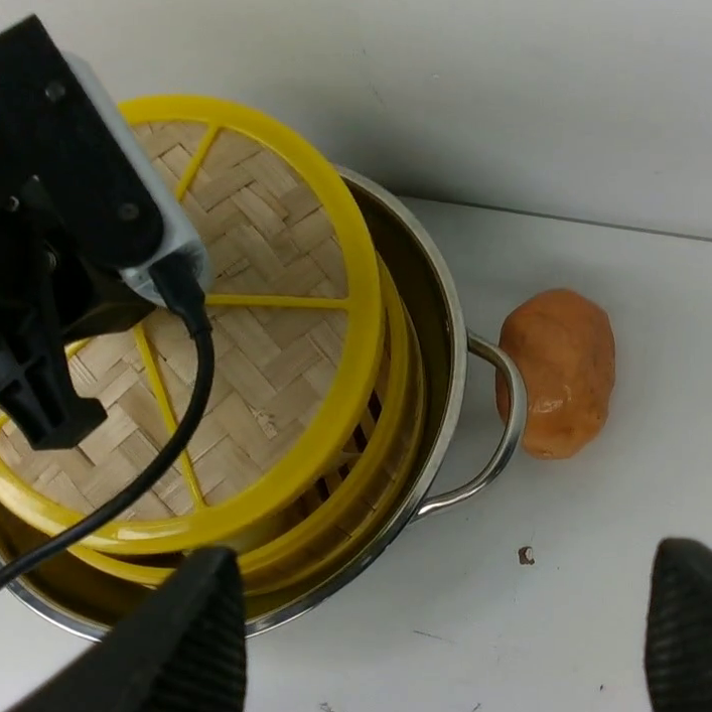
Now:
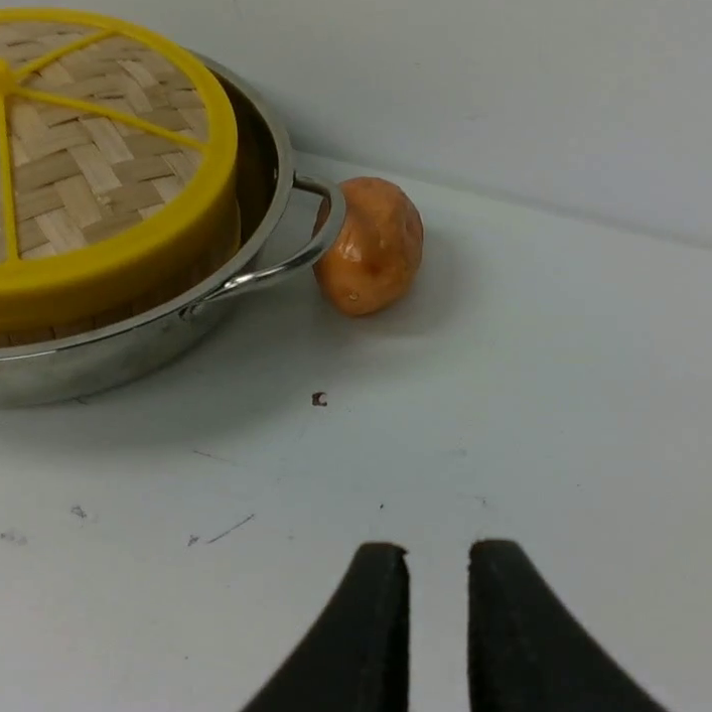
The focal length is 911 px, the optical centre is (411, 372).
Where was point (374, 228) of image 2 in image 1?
[562, 385]
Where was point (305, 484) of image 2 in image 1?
[525, 663]
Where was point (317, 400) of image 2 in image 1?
[524, 557]
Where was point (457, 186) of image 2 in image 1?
[649, 229]
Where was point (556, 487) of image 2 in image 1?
out of view
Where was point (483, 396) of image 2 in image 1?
[697, 537]
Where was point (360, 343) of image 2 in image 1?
[560, 478]
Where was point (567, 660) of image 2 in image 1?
on the gripper
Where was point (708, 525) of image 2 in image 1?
out of view
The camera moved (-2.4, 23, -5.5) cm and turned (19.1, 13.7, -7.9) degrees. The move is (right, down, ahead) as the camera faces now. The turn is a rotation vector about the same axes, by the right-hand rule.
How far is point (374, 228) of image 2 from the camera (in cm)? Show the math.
Match in image 1: (562, 385)
Lens distortion: small
With the camera's turn undone = (562, 385) rotated by (-19.1, -13.7, 7.9) degrees = (319, 708)
Disparity in y = 708 − 228 = 480 px
Pixels from centre = 708 − 372 = 336 px
Depth = (focal length × move down − pixels from centre × move ahead) ÷ disparity = (911 × 23 − 336 × (-5.5)) ÷ 480 = (20953 − (-1848)) ÷ 480 = 22801 ÷ 480 = 47.5 cm
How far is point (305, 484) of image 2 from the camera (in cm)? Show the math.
Match in image 1: (525, 663)
Lens distortion: small
With the camera's turn undone = (525, 663) rotated by (-19.1, -13.7, 7.9) degrees = (232, 1057)
Disparity in y = 1057 − 484 = 573 px
Pixels from centre = 1057 − 372 = 685 px
Depth = (focal length × move down − pixels from centre × move ahead) ÷ disparity = (911 × 23 − 685 × (-5.5)) ÷ 573 = (20953 − (-3767.5)) ÷ 573 = 24720.5 ÷ 573 = 43.1 cm
